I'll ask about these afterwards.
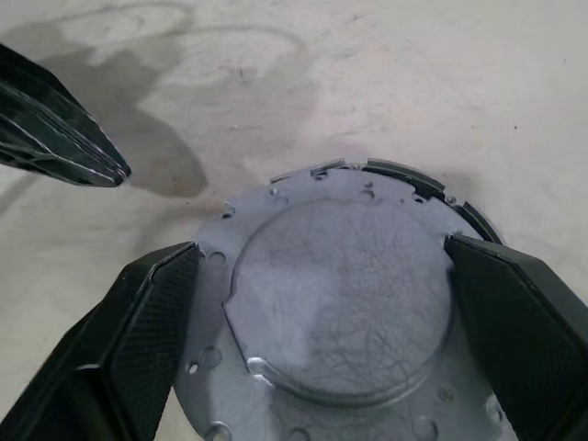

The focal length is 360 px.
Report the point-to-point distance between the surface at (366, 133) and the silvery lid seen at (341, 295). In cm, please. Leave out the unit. 10
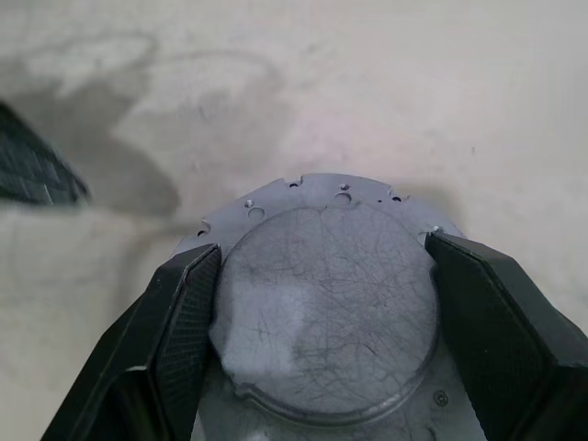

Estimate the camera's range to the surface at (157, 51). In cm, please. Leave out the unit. 25
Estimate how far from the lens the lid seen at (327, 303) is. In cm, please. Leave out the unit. 9
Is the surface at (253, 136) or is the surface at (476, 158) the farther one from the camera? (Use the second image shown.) surface at (253, 136)
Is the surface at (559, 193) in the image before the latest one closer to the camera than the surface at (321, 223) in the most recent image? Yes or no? no
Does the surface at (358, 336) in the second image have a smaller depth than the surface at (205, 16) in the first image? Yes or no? yes
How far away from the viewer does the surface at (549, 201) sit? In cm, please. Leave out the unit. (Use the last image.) 15
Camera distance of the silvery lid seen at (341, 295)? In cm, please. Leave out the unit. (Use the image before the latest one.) 9
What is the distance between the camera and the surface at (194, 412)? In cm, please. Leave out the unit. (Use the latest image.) 8
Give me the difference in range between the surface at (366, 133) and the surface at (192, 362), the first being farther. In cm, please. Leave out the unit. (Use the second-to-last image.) 9
